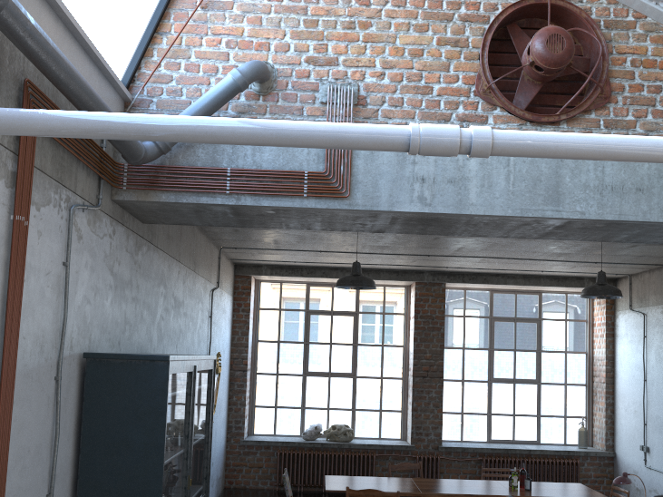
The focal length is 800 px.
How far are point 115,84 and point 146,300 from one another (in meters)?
2.22

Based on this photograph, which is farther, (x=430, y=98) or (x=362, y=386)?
(x=362, y=386)

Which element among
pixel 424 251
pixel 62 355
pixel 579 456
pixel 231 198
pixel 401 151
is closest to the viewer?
pixel 401 151

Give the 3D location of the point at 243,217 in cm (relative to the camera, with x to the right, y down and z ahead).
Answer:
(-71, -25, 655)

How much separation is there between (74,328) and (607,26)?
181 inches

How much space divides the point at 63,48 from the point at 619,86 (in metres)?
4.10

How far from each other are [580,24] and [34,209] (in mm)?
4375

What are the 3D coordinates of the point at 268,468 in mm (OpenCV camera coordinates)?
(-1087, 3821, 13881)

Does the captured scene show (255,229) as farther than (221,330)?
No

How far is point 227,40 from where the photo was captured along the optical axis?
20.6ft

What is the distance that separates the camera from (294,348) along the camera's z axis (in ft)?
49.0

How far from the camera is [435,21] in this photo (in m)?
6.33

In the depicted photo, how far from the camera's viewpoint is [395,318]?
1503cm

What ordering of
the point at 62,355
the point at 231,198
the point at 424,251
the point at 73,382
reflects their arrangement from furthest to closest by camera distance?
the point at 424,251, the point at 231,198, the point at 73,382, the point at 62,355

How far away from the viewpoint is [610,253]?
11.2 metres

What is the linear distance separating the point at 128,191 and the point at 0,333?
215 cm

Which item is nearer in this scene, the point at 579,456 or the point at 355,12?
the point at 355,12

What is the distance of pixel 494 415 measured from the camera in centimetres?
1480

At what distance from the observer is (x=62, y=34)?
4.75 metres

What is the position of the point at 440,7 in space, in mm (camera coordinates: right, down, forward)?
(854, -1884, 6347)

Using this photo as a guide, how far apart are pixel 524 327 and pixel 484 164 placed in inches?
375

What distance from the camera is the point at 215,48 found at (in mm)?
6283

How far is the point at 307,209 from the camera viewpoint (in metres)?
6.12
